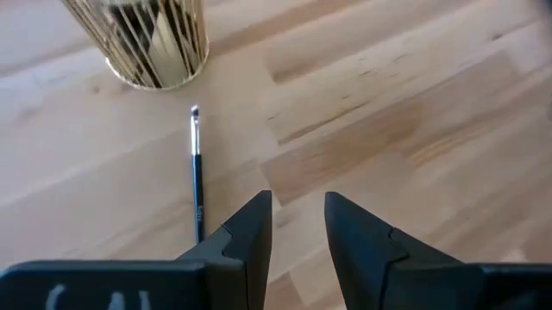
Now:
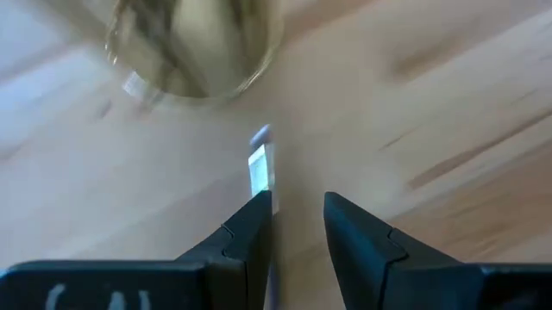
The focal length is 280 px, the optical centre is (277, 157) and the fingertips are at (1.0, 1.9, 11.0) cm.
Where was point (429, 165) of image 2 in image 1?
[291, 131]
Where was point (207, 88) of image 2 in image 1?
[162, 82]
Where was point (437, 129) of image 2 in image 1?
[296, 113]
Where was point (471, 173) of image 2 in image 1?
[315, 137]
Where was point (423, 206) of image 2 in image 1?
[287, 154]
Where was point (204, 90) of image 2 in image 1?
[161, 84]
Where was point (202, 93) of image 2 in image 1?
[159, 85]
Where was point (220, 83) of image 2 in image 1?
[171, 79]
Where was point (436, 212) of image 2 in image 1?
[294, 158]
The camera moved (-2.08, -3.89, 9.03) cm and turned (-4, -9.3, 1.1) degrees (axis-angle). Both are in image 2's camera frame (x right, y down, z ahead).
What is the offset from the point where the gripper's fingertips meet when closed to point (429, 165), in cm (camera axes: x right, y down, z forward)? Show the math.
In image 1: (291, 131)
Lens distortion: small
Corrected for the turn = (291, 131) rotated by (4, 9.3, -1.1) degrees = (337, 110)
Parallax in x = 337 - 429 = -92 px
Pixels from centre = 337 - 277 = 60 px
Depth = (focal length * move right - pixels from centre * move ahead) / parallax = (280 * (-2.08) - 60 * 9.03) / (-92) = (-582.4 - 541.8) / (-92) = -1124.2 / (-92) = 12.2 cm
Right of the camera = (x - centre x) * depth / focal length = (429 - 277) * 12.2 / 280 = 6.6 cm
Down from the camera = (y - centre y) * depth / focal length = (165 - 157) * 12.2 / 280 = 0.3 cm
Offset = (right, down, depth) - fingertips = (6.6, 0.3, 12.2) - (1.0, 1.9, 11.0) = (5.6, -1.6, 1.2) cm
If I closed now, would that point be between the fingertips? no
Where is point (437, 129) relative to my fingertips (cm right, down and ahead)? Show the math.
In image 1: (296, 113)
Lens distortion: small
Corrected for the turn = (296, 113) rotated by (4, 9.3, -1.1) degrees = (342, 91)
Parallax in x = 342 - 437 = -95 px
Pixels from centre = 342 - 277 = 65 px
Depth = (focal length * move right - pixels from centre * move ahead) / parallax = (280 * (-2.08) - 65 * 9.03) / (-95) = (-582.4 - 586.95) / (-95) = -1169.35 / (-95) = 12.3 cm
Right of the camera = (x - centre x) * depth / focal length = (437 - 277) * 12.3 / 280 = 7.0 cm
Down from the camera = (y - centre y) * depth / focal length = (129 - 157) * 12.3 / 280 = -1.2 cm
Offset = (right, down, depth) - fingertips = (7.0, -1.2, 12.3) - (1.0, 1.9, 11.0) = (6.0, -3.1, 1.3) cm
If I closed now, would that point be between the fingertips? no
